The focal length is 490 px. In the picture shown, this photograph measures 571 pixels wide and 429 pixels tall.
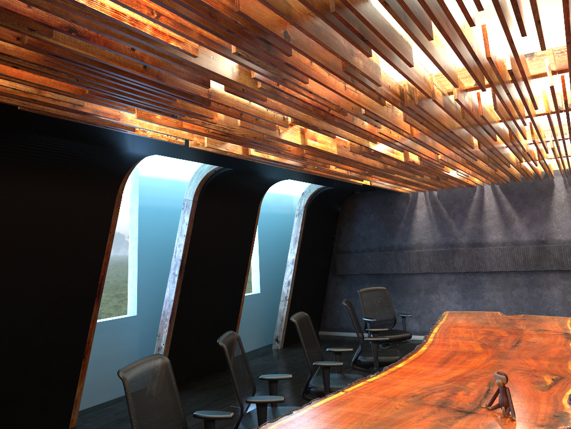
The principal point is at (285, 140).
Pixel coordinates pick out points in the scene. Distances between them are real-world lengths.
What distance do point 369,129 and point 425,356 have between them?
230 cm

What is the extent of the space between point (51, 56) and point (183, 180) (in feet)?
20.7

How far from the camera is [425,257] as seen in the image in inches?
395

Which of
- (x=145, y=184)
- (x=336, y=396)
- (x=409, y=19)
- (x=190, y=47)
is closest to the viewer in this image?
(x=409, y=19)

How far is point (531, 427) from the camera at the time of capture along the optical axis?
112 inches

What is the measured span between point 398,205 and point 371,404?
24.1 ft

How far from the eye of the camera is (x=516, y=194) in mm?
9359

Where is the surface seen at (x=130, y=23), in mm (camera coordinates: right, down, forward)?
(-698, -528, 2206)

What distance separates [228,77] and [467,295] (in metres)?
8.36

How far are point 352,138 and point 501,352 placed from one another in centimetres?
254

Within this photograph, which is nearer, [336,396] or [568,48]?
[568,48]

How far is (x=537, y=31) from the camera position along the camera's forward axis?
2.50 m

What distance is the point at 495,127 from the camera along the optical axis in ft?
15.4

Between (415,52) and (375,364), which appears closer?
(415,52)

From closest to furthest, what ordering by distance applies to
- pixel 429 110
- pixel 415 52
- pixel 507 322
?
pixel 429 110, pixel 415 52, pixel 507 322

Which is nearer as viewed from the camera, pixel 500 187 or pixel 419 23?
pixel 419 23

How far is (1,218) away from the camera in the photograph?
15.5ft

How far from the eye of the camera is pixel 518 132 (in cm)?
534

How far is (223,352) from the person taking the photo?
7.99 m

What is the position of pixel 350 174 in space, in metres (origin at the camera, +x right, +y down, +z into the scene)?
(0.95, 0.48, 7.16)

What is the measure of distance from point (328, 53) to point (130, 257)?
588 centimetres

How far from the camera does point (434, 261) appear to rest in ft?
32.5

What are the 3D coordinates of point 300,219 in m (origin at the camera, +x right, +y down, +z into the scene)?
(0.30, 1.57, 9.81)
